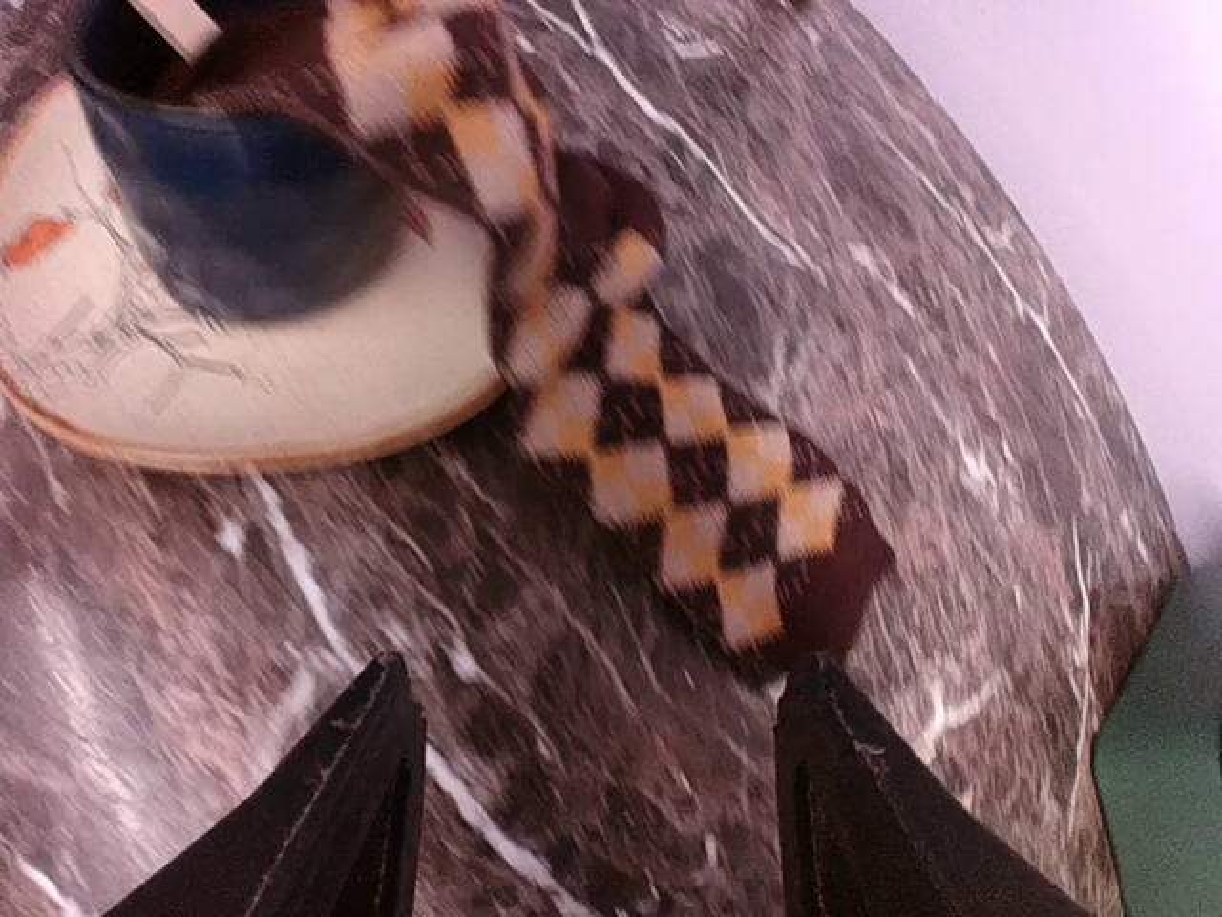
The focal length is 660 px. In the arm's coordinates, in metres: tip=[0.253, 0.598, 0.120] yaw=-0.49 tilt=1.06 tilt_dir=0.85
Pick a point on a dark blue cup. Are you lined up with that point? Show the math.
Dark blue cup: pixel (260, 220)
Where the gripper would land, going straight down: (461, 709)
Offset right in the image ≈ -0.066 m
Offset up in the image ≈ 0.090 m
Image right, in the arm's axes = (cos(yaw), sin(yaw)) = (cos(-0.49), sin(-0.49)) = (0.882, -0.471)
Image up, in the arm's axes = (-sin(yaw), cos(yaw)) = (0.471, 0.882)
Move = offset right × image right + offset up × image up = -0.066 × (0.882, -0.471) + 0.090 × (0.471, 0.882) = (-0.016, 0.110) m
Target = tip + move = (0.253, 0.598) + (-0.016, 0.110) = (0.237, 0.708) m
Distance to move = √((-0.016)² + 0.110²) = 0.111 m
Lined up (within 0.02 m)? 0.111 ≥ 0.02, so no
